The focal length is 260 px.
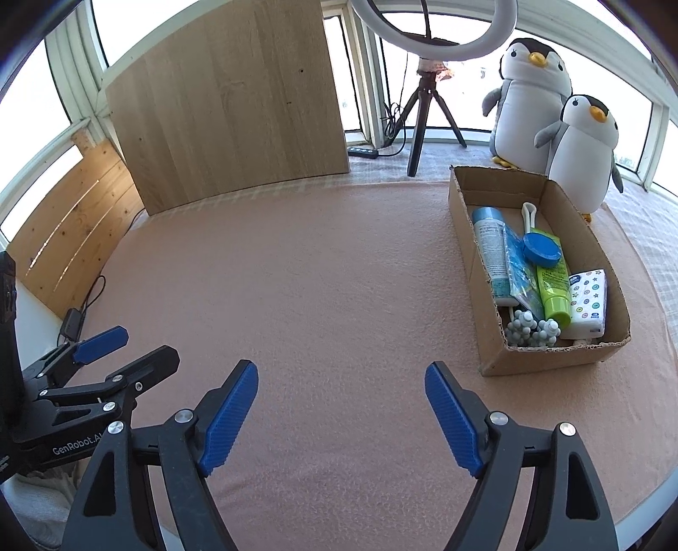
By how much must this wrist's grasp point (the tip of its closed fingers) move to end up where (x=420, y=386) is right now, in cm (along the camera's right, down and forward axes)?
(7.0, 4.4, 8.3)

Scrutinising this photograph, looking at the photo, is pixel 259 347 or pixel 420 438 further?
pixel 259 347

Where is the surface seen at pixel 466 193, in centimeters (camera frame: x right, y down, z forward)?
(17.7, -14.1, 31.8)

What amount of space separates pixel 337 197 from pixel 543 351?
0.352m

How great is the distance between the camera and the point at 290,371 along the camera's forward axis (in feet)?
0.797

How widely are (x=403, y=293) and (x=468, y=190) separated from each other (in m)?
0.188

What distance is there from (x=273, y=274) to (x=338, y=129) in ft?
0.899

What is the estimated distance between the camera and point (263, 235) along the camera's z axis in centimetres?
37.2

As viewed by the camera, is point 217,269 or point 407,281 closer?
point 407,281

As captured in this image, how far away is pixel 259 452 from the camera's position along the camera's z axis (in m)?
0.199

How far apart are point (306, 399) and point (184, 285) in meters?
0.263

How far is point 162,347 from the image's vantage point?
13.3 cm

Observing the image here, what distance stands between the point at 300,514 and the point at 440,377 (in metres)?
0.180

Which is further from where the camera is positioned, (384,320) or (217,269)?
(217,269)

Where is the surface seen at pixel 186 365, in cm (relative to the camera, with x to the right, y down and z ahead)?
(-18.4, 8.5, 26.6)

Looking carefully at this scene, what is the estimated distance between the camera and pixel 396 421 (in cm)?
19.9

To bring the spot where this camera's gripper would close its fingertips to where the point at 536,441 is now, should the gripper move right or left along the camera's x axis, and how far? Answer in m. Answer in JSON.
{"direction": "right", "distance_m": 0.063}

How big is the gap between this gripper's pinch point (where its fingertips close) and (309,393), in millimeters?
116

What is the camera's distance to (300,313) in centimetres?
28.1

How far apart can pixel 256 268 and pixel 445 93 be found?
0.521m

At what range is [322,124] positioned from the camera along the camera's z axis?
37.8 centimetres

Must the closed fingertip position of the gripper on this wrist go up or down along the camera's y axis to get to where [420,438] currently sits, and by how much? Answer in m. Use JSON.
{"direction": "down", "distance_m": 0.083}

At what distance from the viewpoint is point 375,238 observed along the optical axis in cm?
32.5

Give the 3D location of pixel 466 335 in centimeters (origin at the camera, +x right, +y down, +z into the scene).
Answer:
(12.1, 4.0, 23.0)

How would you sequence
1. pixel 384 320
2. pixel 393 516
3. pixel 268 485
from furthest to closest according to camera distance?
1. pixel 384 320
2. pixel 268 485
3. pixel 393 516

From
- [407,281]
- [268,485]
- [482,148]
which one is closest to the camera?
[268,485]

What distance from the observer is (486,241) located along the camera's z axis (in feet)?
0.793
